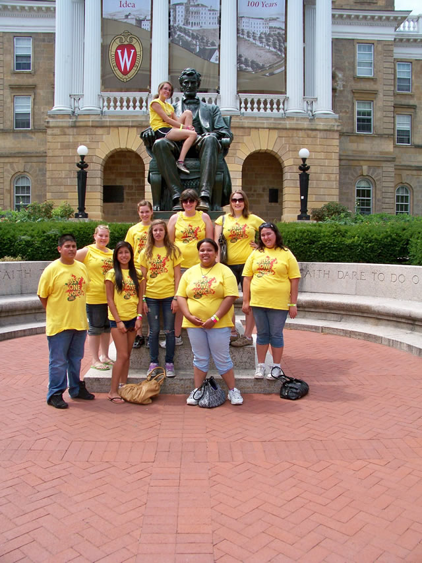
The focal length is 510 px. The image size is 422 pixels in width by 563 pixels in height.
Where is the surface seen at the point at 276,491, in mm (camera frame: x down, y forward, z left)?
(1397, 3379, -437)

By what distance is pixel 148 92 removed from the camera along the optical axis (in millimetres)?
27438

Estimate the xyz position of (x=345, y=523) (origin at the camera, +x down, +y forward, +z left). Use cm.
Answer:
(143, 299, -80)

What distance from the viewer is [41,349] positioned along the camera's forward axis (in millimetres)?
7770

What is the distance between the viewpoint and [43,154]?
32.6m

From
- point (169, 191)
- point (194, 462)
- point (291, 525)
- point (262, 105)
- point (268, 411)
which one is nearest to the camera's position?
point (291, 525)

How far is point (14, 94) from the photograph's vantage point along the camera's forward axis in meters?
32.9

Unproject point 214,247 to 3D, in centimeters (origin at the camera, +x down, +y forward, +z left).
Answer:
(-33, 500, -4)

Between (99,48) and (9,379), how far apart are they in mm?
24503

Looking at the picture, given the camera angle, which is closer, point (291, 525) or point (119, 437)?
point (291, 525)

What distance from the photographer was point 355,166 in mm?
32719

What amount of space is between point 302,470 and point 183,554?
4.23 feet

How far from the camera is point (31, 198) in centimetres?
3312

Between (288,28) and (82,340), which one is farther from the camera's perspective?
(288,28)

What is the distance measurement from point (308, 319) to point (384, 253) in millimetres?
2816

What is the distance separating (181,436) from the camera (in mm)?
4285

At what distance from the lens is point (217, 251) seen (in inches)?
200

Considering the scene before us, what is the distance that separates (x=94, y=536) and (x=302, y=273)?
28.2 ft

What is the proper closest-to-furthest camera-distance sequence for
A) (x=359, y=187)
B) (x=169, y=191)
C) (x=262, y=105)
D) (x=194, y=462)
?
(x=194, y=462) < (x=169, y=191) < (x=262, y=105) < (x=359, y=187)

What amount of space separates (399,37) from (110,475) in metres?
39.0

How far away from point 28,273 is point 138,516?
788 centimetres

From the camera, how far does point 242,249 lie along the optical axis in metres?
6.11

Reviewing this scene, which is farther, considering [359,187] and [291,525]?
[359,187]
